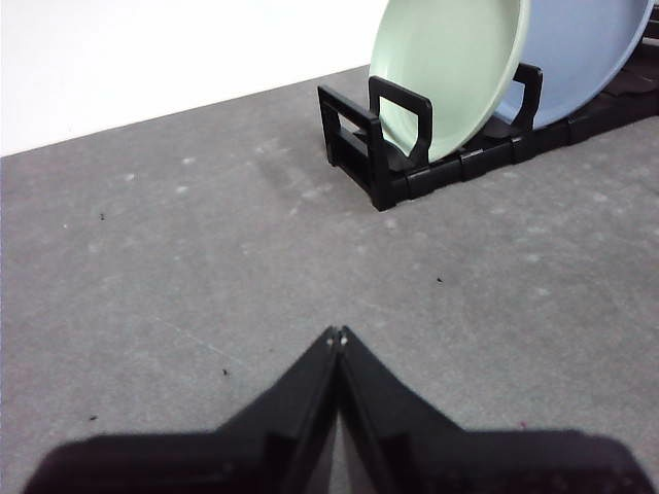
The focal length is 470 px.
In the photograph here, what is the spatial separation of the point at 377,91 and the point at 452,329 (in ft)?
0.845

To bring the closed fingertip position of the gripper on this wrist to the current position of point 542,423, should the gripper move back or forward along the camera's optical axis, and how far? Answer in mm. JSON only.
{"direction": "forward", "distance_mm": 94}

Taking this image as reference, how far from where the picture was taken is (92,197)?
18.84 inches

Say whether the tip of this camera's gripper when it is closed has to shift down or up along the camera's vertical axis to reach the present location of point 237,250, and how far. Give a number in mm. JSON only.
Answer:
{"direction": "up", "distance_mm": 27}

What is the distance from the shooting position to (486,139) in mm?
418

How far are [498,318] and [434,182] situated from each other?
15.9cm

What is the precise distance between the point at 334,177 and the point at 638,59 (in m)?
0.372

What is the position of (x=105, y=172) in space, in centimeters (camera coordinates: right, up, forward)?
(-25.9, 8.4, 52.6)

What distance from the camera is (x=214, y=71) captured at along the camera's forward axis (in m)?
0.681

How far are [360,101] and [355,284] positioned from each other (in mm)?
381

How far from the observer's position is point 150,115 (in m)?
0.674

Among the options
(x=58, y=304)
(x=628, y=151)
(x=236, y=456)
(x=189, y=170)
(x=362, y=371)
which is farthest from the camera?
(x=189, y=170)

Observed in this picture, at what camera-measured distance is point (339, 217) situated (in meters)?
0.388

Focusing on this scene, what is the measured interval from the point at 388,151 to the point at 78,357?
28.6 centimetres

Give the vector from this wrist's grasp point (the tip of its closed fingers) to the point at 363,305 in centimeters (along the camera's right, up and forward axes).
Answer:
(1.6, -0.7, 17.4)

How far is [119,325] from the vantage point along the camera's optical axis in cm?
31.3

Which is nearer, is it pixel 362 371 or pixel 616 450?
pixel 616 450

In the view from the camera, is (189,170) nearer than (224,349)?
No

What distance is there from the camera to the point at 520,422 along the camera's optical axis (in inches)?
8.62

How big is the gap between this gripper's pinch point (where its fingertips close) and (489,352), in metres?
0.157

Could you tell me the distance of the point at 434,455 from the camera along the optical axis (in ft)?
0.176

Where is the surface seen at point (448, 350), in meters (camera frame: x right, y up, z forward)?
(0.061, -0.057, 0.259)

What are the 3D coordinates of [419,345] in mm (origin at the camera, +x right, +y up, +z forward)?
(47, -55, 264)

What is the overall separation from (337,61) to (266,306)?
1.817 ft

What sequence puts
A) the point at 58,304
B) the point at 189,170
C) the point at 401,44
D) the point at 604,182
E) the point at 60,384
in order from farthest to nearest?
the point at 189,170 → the point at 401,44 → the point at 604,182 → the point at 58,304 → the point at 60,384

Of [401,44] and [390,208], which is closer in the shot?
[390,208]

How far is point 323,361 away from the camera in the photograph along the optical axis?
106mm
